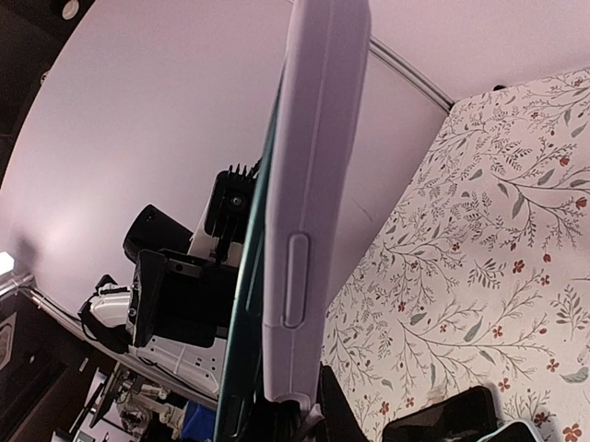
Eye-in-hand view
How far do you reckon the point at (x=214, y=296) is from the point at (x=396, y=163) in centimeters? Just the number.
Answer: 61.8
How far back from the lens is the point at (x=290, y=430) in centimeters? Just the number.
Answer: 6.5
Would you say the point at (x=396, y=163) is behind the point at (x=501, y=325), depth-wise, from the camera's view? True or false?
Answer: True.
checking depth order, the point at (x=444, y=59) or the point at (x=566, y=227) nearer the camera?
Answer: point at (x=566, y=227)
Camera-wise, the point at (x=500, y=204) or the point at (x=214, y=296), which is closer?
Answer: point at (x=214, y=296)
